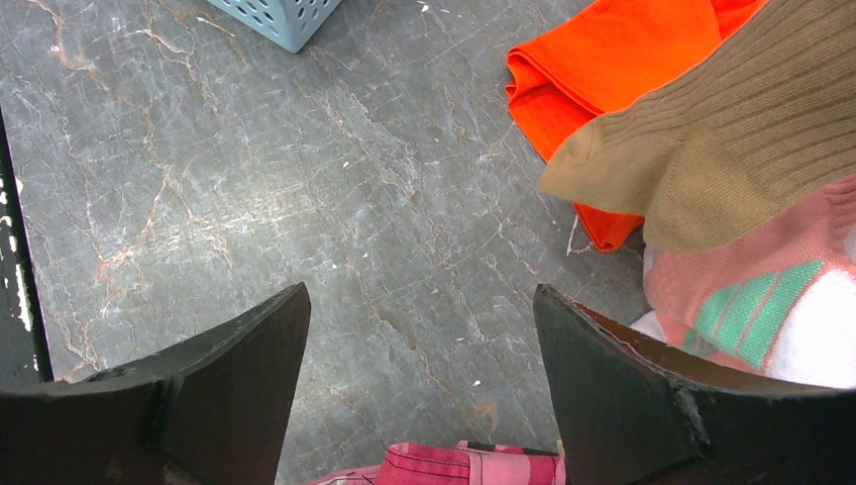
<question>Which vertical edge of the picture, left or right, is furthest from the blue basket @ (287, 20)?</question>
<answer>Right</answer>
<question>Pushing the blue basket @ (287, 20) from its right side in the image, would it travel toward the middle or the edge of the photo?</question>
<answer>The edge</answer>
<question>Where would you grab the brown ribbed sock @ (732, 140), its left or right side, to pull it out toward the nearest side edge of the image?</question>
<answer>Right</answer>
<question>The brown ribbed sock @ (732, 140) sits toward which compass direction, east or west, if this photo was taken with the camera level and looking north?</question>
<answer>East</answer>
